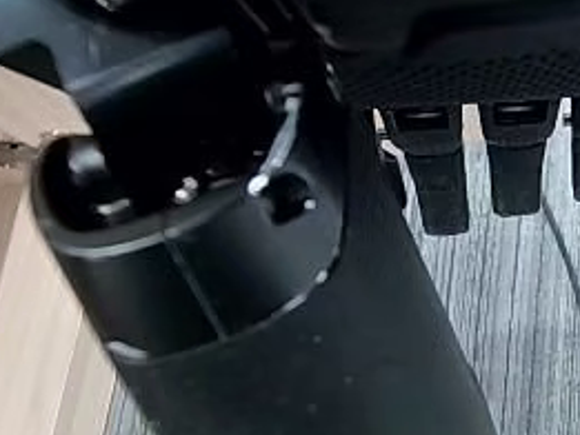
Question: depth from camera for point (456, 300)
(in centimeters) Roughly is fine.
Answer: 62 centimeters

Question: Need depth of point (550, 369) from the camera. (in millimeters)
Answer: 563 millimeters

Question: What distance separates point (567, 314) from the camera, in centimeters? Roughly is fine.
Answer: 57 centimeters

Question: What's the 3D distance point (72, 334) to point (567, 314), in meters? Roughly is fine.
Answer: 0.47 meters

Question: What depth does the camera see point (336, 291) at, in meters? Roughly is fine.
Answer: 0.07 meters

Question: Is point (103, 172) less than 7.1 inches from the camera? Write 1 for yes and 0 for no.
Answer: 1

